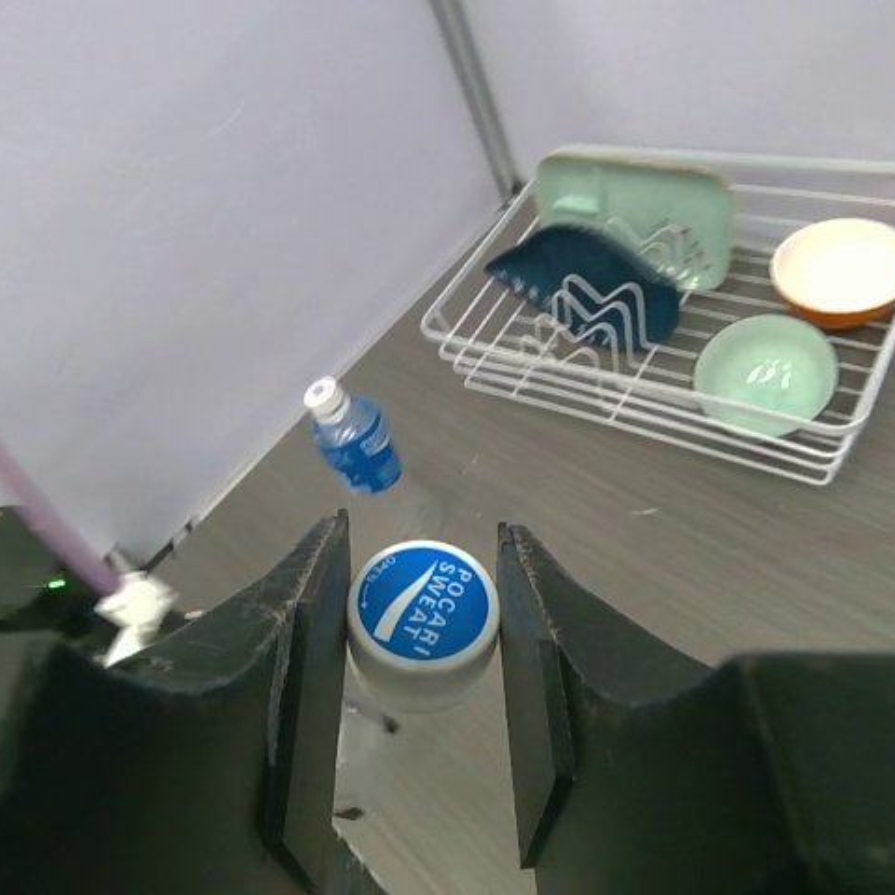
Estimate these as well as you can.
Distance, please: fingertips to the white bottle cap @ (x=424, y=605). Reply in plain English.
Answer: Measured at the fingertips, my distance to the white bottle cap @ (x=424, y=605) is 0.022 metres.
